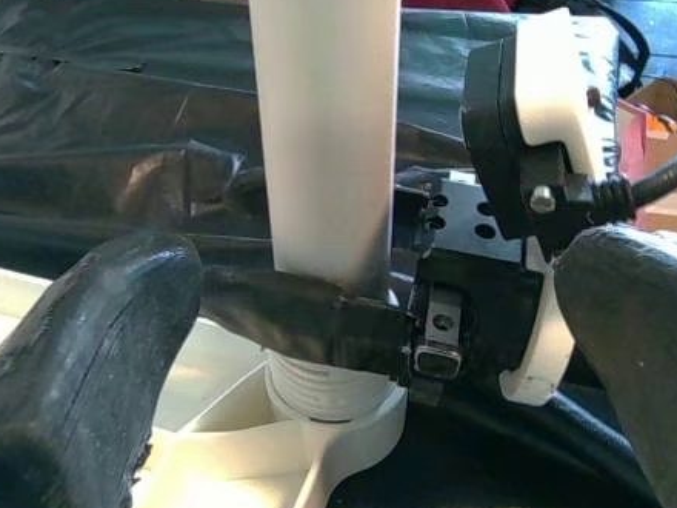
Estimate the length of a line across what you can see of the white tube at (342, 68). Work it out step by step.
True size ≈ 4.3 cm
Edge pixels: (256, 68), (396, 68)
Size in pixels = 396 − 256 = 140 px
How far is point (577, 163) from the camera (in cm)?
15.1
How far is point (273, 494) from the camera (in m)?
0.228
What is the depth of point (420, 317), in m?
0.189
